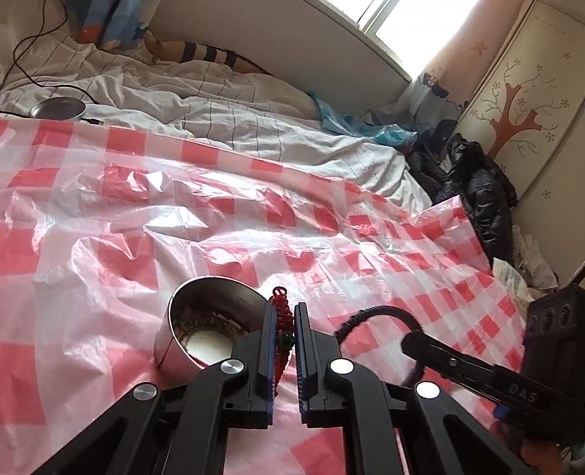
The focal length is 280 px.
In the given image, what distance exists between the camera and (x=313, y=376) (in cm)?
7.9

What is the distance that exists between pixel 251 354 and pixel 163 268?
188 mm

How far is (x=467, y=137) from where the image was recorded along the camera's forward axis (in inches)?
57.24

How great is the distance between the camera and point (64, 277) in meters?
0.16

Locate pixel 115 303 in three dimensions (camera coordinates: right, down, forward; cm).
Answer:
(-13.7, 5.1, 18.5)

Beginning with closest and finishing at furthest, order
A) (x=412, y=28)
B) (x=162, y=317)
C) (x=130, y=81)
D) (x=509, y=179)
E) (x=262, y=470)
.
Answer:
(x=262, y=470), (x=162, y=317), (x=130, y=81), (x=412, y=28), (x=509, y=179)

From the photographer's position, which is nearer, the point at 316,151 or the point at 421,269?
the point at 421,269

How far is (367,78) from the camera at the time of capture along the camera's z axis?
107.9cm

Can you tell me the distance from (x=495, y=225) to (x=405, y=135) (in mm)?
522

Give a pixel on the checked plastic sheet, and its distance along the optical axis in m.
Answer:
[54, 240], 0.176 m

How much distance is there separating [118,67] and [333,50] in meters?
0.81

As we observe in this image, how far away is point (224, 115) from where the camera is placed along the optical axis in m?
0.56

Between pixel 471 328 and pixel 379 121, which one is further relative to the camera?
pixel 379 121

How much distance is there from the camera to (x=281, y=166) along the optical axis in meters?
0.47

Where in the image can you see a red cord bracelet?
[281, 309]

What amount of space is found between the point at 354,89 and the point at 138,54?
0.89 m

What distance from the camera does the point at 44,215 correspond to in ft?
0.60

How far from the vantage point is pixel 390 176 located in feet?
2.86

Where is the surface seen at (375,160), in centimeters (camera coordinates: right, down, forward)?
(26.1, -24.1, 83.3)

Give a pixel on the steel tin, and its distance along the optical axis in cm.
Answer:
(190,335), 20.3 cm
